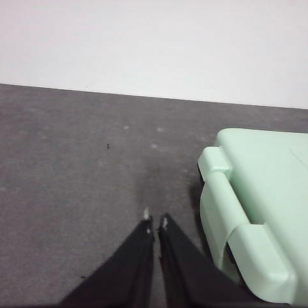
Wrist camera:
The flat green grill plate at pixel (281, 206): less than 54 cm from camera?
Yes.
The spot at pixel (9, 186): less than 20 cm from camera?
No.
The spot at pixel (101, 19): less than 30 cm from camera?
No.
The spot at pixel (148, 138): less than 20 cm from camera?
No.
The spot at pixel (168, 46): less than 100 cm from camera?
Yes.
The spot at pixel (22, 277): less than 10 cm from camera?
No.
i need the depth for the spot at pixel (258, 77)
Use a full sentence.
Relative to the camera, the spot at pixel (258, 77) sits at a depth of 71.2 cm.
From where this photo was taken, how far away is the spot at pixel (265, 98)? Use a full sentence.
The spot at pixel (265, 98) appears at a camera distance of 74.2 cm.
